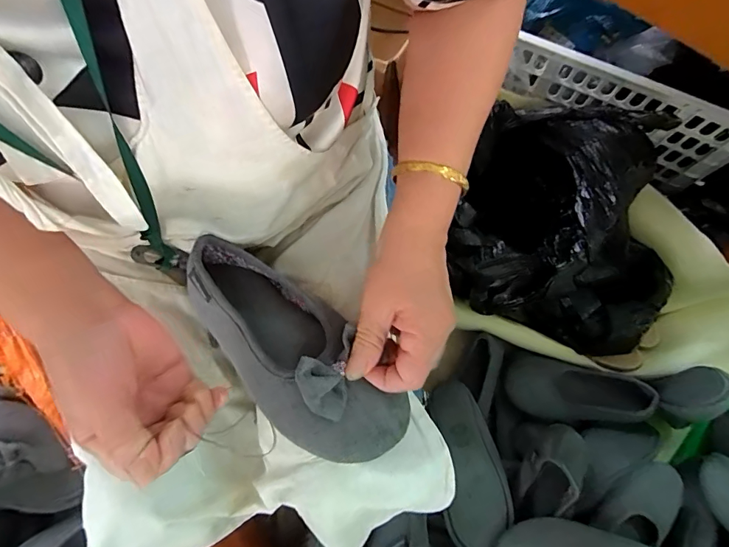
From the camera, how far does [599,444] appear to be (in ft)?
2.201

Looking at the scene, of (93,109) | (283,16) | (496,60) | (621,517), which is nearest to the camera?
(283,16)

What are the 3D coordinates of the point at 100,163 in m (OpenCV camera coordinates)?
(-0.144, -0.060, 0.230)

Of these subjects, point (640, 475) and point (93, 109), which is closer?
point (93, 109)

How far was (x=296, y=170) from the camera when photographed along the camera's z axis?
0.302 metres

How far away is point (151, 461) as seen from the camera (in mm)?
244

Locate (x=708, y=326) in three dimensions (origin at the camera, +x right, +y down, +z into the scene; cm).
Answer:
(55.3, 8.6, 67.6)

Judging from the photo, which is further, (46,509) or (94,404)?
(46,509)

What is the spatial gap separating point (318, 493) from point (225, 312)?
166 mm

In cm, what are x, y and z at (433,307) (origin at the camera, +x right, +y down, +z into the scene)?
(4.8, 2.4, 29.4)

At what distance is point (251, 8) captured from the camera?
0.185m

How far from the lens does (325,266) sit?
0.390 meters

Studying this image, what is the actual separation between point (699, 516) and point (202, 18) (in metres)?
0.898

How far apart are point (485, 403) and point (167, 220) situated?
573 mm

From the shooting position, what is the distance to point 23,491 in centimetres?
55.2

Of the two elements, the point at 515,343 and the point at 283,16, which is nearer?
the point at 283,16

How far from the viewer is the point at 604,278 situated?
26.07 inches

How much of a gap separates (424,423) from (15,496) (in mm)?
560

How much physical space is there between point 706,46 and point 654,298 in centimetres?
37.3

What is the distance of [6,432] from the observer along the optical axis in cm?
51.3

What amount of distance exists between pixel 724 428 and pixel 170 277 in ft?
3.040

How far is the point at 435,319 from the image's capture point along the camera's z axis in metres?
0.293

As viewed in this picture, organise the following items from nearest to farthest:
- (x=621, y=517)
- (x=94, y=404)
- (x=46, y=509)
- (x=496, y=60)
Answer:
(x=94, y=404) → (x=496, y=60) → (x=46, y=509) → (x=621, y=517)
